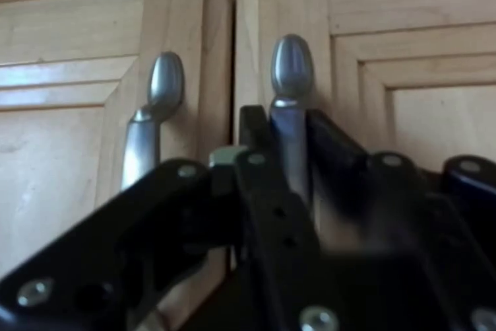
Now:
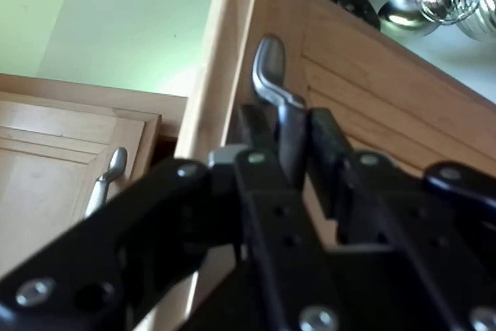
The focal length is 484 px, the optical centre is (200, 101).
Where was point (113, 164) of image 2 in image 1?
[156, 88]
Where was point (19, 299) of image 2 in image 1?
on the gripper
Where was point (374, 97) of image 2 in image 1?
moved
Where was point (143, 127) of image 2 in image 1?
[202, 3]
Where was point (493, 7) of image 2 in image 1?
out of view
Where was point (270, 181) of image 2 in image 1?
on the gripper
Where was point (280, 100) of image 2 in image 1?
moved
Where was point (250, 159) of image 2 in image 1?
on the gripper
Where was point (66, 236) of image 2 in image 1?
on the gripper
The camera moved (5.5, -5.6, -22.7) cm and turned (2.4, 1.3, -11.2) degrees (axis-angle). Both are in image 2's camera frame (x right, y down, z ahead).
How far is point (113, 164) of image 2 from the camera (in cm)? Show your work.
In image 1: (156, 88)
Lens distortion: small
Corrected for the turn = (156, 88) rotated by (-2.4, -1.3, 11.2) degrees = (146, 99)
Shift in y = 99 - 164 = -65 px
Pixels from centre = 99 - 101 = -2 px
Depth = (focal length × move down - pixels from centre × move ahead) / shift = (484 × (-5.6) - (-2) × (-22.7)) / (-65) = (-2710.4 - 45.4) / (-65) = -2755.8 / (-65) = 42.4 cm
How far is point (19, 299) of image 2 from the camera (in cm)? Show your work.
In image 1: it moves with the camera, so can't triangulate
Depth ≈ 8.1 cm
